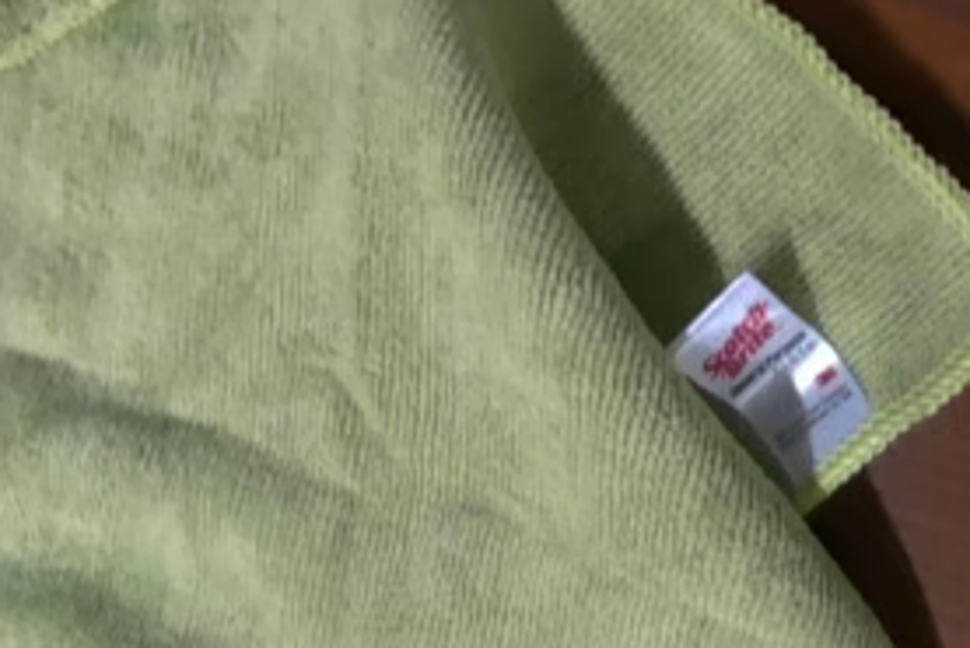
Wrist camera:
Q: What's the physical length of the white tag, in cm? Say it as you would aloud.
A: Four centimetres
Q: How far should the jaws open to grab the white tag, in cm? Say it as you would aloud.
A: Two centimetres
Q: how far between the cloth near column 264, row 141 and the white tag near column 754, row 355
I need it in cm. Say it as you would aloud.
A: Ten centimetres
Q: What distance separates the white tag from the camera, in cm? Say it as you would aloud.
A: Twenty-one centimetres
